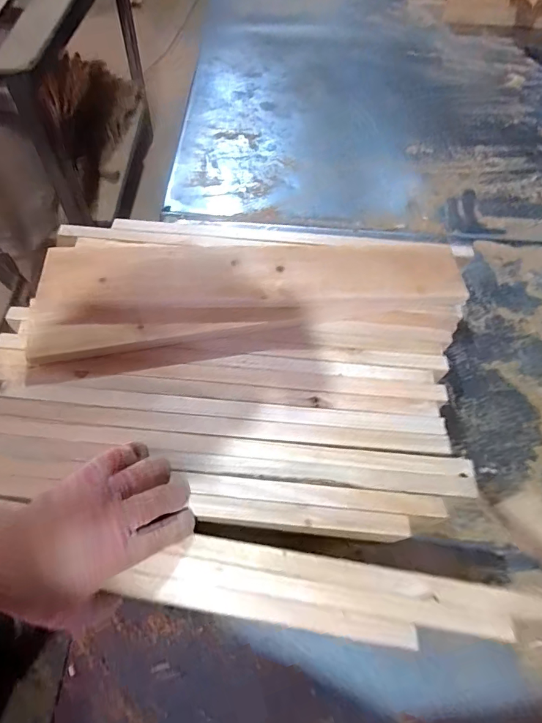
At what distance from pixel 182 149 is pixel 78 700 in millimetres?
799

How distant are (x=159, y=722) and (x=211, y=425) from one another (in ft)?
0.866

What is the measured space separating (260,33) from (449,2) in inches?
18.89

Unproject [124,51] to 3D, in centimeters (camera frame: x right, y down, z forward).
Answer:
(-54.4, -115.2, 145.8)

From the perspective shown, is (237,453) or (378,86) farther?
(378,86)

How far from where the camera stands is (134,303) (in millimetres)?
479

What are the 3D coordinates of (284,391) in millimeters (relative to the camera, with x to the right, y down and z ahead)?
(14, 31, 488)

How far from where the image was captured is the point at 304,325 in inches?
20.19

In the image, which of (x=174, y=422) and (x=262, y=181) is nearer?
(x=174, y=422)

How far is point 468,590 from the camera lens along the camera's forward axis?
1.384 feet

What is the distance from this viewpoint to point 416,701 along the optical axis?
0.456 meters

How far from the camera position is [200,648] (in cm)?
45.1

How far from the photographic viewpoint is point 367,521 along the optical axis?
442mm

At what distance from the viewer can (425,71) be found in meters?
0.922

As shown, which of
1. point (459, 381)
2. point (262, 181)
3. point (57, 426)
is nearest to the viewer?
point (57, 426)

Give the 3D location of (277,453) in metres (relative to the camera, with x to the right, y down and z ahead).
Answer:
(0.005, 0.091, 0.458)

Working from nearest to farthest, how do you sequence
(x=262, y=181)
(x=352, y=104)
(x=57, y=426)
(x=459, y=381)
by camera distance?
(x=57, y=426) < (x=459, y=381) < (x=262, y=181) < (x=352, y=104)

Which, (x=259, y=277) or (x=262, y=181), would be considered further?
(x=262, y=181)

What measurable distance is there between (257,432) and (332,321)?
0.160m

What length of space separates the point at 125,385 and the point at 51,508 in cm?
14.6

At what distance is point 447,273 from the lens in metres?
0.527

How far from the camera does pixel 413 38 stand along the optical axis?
0.966 meters

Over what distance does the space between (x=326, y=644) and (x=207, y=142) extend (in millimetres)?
792
